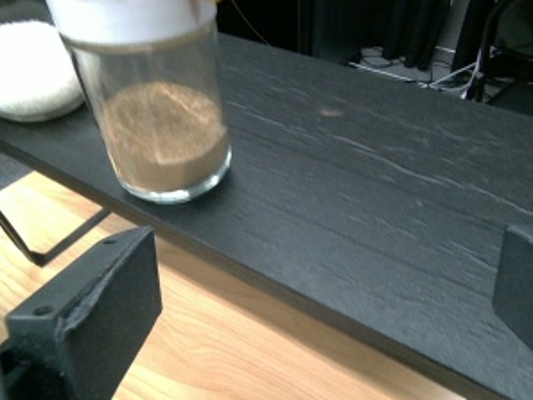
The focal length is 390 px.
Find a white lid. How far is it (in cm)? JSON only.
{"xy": [94, 22], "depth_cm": 13.5}
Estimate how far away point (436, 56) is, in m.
2.160
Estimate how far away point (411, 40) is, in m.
2.126
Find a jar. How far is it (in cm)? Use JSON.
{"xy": [140, 42], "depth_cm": 14.1}
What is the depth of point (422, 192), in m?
0.203
